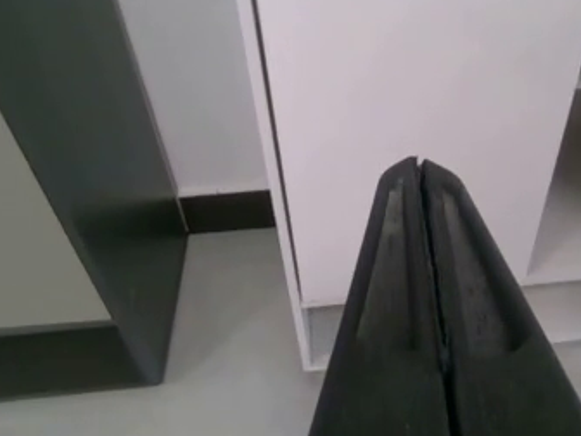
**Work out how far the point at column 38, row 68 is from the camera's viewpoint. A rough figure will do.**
503 mm

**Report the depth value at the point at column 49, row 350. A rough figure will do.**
713 mm

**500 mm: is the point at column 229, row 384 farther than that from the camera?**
yes

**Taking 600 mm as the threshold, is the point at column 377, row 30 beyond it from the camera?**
no

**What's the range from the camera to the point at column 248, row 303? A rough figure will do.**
817 mm

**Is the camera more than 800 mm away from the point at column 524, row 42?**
no

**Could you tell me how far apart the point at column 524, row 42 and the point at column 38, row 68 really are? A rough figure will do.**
400 mm

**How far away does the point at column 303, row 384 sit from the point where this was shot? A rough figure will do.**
718 mm

